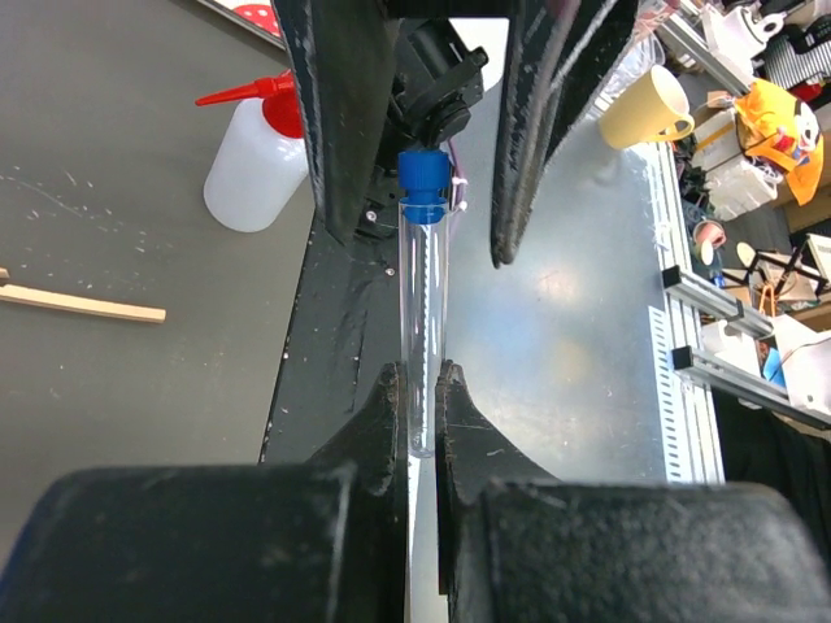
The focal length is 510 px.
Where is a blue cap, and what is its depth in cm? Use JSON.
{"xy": [422, 169], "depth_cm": 12.5}
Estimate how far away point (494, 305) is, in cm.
53.1
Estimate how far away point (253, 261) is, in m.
0.398
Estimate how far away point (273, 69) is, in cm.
46.8
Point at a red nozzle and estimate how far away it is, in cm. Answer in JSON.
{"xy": [281, 107], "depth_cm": 30.0}
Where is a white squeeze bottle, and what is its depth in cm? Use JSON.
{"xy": [261, 165], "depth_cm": 32.8}
